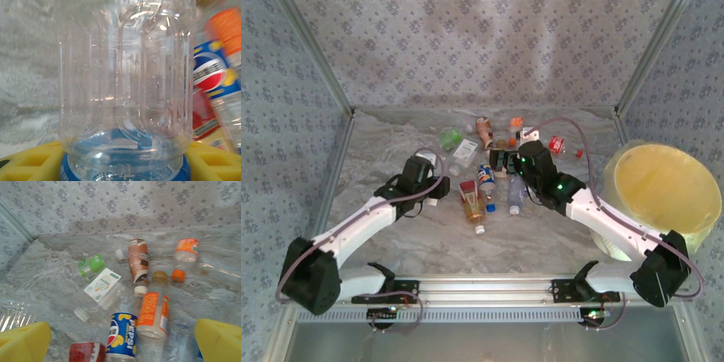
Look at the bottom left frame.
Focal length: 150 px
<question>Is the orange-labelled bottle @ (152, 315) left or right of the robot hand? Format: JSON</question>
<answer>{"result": "right"}</answer>
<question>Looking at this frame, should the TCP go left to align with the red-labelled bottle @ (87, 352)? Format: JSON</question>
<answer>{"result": true}</answer>
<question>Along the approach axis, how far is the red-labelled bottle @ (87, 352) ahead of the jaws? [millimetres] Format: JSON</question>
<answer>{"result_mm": 110}</answer>
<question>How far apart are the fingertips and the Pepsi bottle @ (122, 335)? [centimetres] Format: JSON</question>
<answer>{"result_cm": 20}</answer>
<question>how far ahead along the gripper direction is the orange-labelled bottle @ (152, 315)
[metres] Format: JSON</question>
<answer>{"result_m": 0.15}</answer>
